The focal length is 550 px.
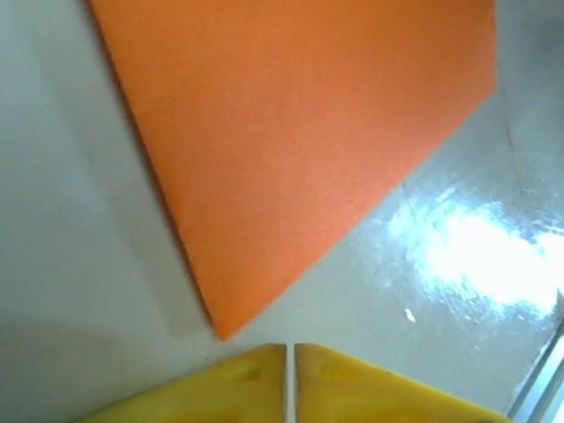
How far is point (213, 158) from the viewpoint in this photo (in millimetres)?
79

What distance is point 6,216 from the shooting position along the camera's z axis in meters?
0.060

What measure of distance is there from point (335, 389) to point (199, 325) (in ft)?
0.078

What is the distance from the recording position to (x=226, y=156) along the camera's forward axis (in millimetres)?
81

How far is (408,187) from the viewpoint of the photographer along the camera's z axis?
12.1 cm

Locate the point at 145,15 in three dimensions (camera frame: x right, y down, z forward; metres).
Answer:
(-0.017, -0.024, 0.065)

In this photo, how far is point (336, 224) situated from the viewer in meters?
0.105

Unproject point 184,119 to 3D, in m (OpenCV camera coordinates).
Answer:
(-0.013, -0.013, 0.073)

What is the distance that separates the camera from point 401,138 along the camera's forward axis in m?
0.114

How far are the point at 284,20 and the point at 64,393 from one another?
0.199ft

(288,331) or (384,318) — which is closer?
(288,331)

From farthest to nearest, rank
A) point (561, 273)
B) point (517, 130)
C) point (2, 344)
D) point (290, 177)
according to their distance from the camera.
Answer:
point (561, 273) → point (517, 130) → point (290, 177) → point (2, 344)

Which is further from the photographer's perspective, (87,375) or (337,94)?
(337,94)

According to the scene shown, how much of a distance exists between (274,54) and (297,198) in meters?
0.026

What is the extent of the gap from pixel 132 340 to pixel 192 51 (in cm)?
4.1

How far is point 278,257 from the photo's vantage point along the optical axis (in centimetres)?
9.6

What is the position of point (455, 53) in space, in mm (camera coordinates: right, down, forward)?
(39, -36, 120)

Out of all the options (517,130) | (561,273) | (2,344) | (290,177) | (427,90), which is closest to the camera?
(2,344)

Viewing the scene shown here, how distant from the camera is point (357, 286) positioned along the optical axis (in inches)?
4.61

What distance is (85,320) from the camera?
0.072m

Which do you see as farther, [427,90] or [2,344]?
[427,90]

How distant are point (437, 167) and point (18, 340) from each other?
0.096 meters
